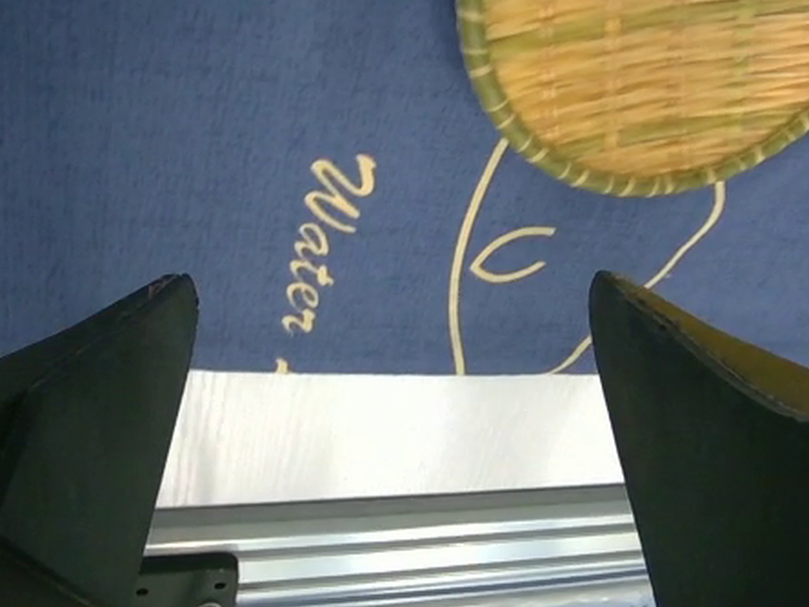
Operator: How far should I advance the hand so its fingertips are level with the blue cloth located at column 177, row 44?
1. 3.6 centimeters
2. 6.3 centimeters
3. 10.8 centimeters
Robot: 3. 10.8 centimeters
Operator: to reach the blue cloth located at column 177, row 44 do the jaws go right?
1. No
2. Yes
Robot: 1. No
